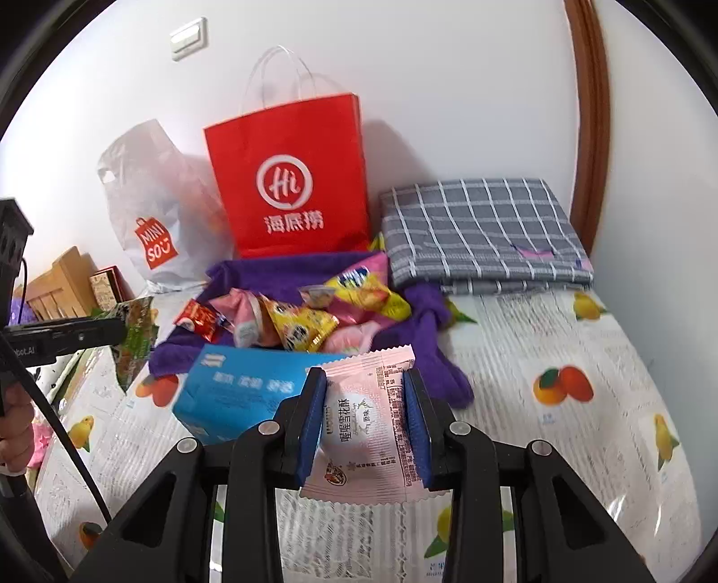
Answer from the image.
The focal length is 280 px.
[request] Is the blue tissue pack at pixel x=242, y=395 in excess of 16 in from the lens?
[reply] No
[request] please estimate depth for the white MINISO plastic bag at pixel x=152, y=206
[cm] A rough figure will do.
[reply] 33 cm
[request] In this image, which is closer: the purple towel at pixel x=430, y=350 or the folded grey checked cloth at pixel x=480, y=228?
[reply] The purple towel
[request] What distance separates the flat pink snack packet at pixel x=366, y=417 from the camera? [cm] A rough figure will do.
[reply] 10 cm
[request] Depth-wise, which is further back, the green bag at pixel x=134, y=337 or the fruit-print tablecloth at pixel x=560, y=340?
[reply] The green bag
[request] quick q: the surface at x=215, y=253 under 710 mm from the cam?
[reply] Yes
